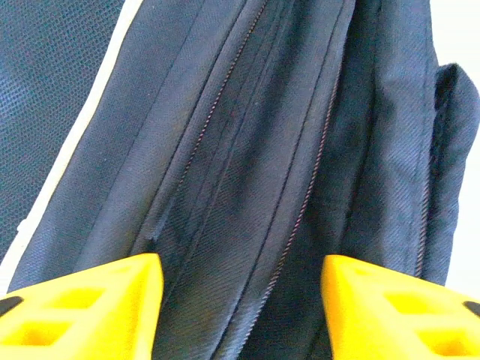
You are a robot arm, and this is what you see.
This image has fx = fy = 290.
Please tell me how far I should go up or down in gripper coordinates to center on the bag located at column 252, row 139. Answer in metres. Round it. up: 0.04 metres
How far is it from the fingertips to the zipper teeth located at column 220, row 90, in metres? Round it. 0.06 metres
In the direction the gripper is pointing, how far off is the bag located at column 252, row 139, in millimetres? 25 millimetres
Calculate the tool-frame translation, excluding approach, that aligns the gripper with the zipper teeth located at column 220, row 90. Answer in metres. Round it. left: 0.01 metres / up: 0.05 metres
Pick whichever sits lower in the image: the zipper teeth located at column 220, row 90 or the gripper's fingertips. the gripper's fingertips
